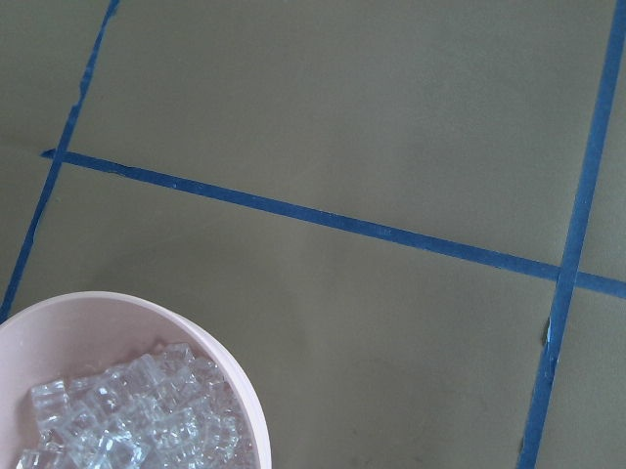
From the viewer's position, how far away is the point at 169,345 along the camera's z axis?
31.4 centimetres

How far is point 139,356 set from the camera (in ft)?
1.055

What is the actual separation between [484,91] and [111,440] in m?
0.333

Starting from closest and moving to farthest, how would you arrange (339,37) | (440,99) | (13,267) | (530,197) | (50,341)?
(50,341)
(530,197)
(440,99)
(339,37)
(13,267)

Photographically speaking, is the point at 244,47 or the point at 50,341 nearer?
the point at 50,341

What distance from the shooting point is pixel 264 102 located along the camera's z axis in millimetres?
356

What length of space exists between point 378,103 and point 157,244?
0.660ft

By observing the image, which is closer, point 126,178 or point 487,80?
point 487,80

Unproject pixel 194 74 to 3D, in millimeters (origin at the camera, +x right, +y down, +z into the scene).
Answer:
(-99, -131, 373)

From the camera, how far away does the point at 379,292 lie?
1.035 ft

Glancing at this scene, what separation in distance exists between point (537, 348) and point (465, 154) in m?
0.138

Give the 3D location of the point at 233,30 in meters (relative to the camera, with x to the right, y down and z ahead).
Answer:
(-0.067, -0.167, 0.373)

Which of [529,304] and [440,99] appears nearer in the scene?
[529,304]

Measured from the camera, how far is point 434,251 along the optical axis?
31.3 cm

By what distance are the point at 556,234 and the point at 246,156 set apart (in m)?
0.227

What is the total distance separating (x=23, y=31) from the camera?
0.417 metres

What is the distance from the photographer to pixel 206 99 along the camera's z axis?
0.367m

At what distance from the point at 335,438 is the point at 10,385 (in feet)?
0.700

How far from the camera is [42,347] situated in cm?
28.7

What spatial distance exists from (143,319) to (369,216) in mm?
169

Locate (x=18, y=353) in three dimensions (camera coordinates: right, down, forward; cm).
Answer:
(-18.2, 7.4, 27.6)

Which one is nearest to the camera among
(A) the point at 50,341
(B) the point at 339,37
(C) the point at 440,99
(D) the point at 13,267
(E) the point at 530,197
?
(A) the point at 50,341

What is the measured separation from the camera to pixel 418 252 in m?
0.315
